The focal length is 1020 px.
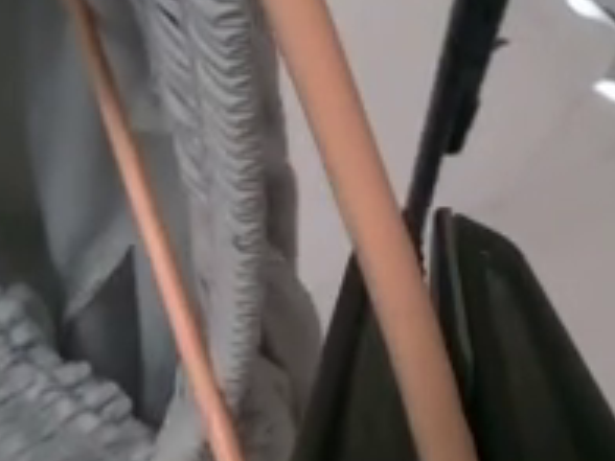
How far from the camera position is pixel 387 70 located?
63.43 inches

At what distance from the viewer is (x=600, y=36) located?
5.524ft

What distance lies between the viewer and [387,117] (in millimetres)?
1551

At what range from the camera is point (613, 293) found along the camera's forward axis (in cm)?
140.0

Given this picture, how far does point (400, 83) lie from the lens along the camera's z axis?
5.247ft

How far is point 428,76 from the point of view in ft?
5.282

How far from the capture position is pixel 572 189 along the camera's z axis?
150.1 cm

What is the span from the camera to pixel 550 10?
1.714 metres

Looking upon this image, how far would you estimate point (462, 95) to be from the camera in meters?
0.882
